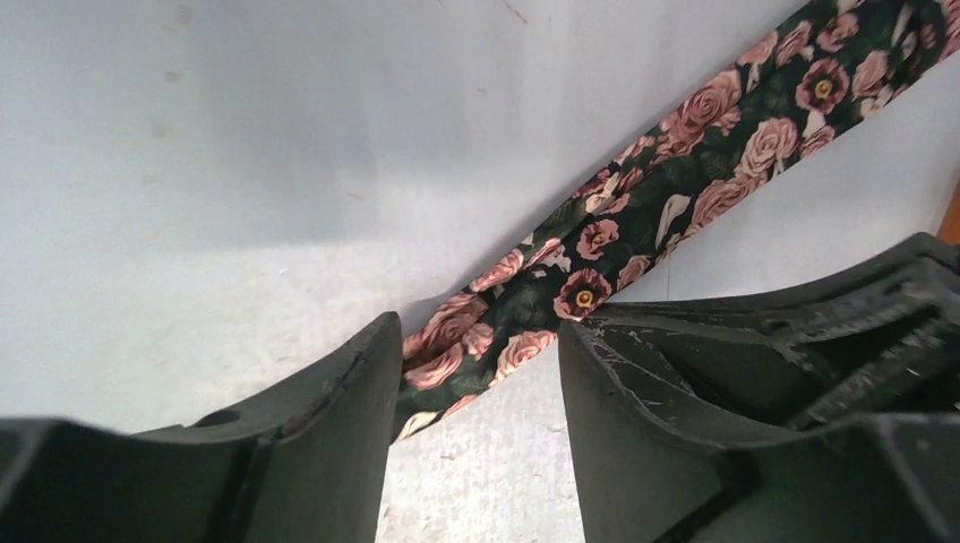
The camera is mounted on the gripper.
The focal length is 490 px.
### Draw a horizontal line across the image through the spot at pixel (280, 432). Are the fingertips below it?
No.

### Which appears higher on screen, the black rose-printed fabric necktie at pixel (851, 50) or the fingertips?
The black rose-printed fabric necktie at pixel (851, 50).

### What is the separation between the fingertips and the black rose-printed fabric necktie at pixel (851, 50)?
196mm.

